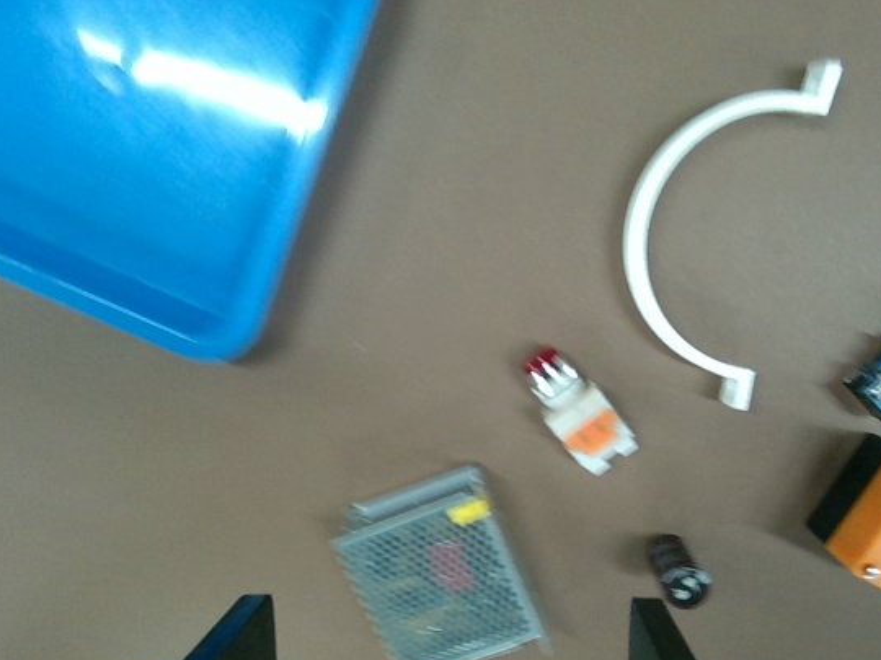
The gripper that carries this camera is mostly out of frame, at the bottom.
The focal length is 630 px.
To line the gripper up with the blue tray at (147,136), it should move 19.5 cm left and 19.9 cm up.
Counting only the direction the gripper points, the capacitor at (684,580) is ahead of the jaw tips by 21.5 cm.
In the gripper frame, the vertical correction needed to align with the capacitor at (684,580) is 6.9 cm down.
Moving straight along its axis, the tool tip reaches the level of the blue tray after 22.8 cm.
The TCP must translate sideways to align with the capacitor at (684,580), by 12.7 cm right.
